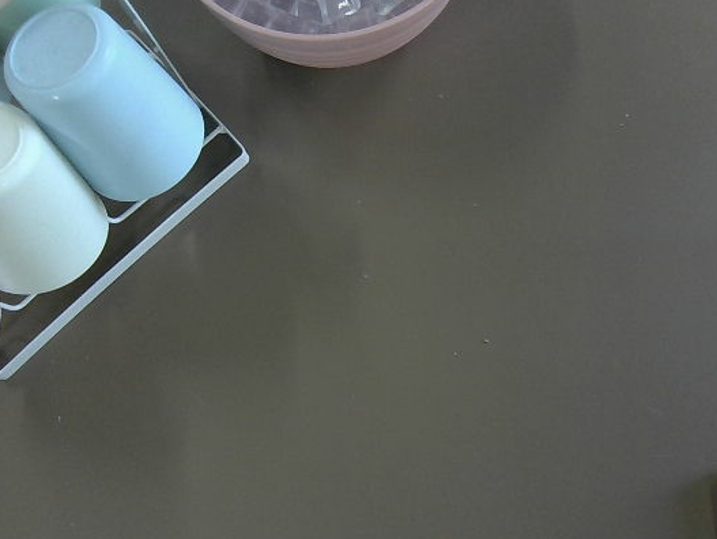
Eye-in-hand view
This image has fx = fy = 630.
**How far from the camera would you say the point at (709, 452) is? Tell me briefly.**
Approximately 39.2 cm.

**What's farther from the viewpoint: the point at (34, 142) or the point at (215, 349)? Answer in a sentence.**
The farther one is the point at (215, 349).

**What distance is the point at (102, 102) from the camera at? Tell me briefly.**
29.8 cm, roughly.

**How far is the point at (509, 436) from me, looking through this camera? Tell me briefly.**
Close to 40.1 cm.

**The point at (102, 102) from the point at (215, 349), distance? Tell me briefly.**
Around 18.3 cm.

